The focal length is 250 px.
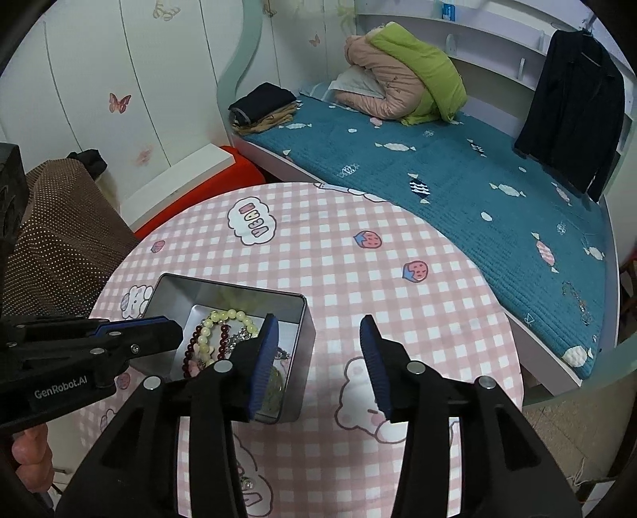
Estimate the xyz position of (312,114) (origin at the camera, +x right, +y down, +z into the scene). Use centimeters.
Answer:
(-2.6, -77.8, 116.8)

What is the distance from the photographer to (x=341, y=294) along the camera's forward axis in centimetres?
24.8

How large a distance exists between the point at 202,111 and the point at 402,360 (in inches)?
56.48

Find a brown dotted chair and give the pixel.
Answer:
(60, 239)

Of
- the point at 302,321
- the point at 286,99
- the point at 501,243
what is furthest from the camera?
the point at 286,99

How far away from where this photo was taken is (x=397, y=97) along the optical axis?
0.948m

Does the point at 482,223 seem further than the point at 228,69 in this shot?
No

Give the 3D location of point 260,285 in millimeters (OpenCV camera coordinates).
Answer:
(-62, 28, 263)

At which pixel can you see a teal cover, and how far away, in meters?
[438,167], 0.821 meters

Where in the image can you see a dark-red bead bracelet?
(191, 347)

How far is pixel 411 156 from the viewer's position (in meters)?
0.870

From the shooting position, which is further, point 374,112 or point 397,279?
point 374,112

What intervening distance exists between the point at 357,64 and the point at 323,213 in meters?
1.241

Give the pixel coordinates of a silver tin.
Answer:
[297, 319]

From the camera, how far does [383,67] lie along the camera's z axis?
90.2 centimetres

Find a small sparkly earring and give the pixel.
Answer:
[248,482]

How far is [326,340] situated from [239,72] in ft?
4.669

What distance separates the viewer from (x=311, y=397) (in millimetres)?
191

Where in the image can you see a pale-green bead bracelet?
(229, 317)

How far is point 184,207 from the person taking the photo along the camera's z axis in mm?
999

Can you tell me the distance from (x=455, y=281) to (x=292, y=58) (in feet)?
5.202

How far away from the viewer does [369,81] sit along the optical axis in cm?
102.7

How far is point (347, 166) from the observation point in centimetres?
85.0
